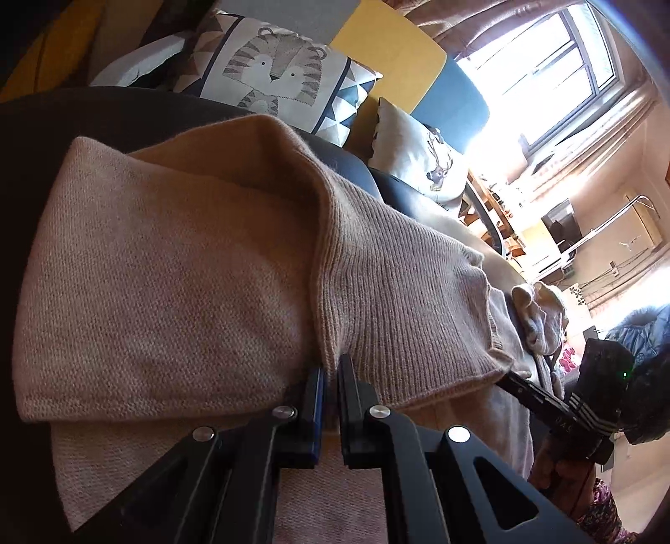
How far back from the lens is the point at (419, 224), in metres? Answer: Roughly 0.219 metres
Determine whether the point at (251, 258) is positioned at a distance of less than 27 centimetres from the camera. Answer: Yes
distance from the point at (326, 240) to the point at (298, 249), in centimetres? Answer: Roughly 1.7 centimetres
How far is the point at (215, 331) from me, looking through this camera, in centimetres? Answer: Roughly 10.5 centimetres
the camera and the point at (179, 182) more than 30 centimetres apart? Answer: No
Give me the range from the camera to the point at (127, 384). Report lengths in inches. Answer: Roughly 3.0 inches
